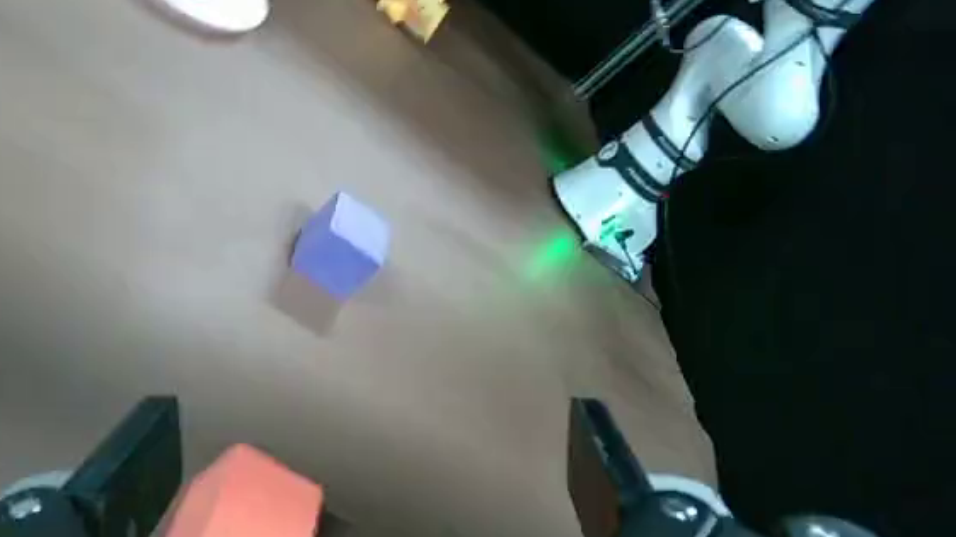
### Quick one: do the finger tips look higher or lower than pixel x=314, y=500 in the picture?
higher

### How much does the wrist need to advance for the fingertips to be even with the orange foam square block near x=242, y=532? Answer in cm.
17.0

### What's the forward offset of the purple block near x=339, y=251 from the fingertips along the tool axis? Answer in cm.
41.1

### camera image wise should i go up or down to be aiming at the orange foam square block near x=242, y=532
down

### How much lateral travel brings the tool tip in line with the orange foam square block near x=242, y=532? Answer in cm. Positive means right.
-8.4

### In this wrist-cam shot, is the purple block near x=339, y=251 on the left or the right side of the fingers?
left

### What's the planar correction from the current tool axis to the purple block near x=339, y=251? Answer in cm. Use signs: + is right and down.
-6.2, 5.2

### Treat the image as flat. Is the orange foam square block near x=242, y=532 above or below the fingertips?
below

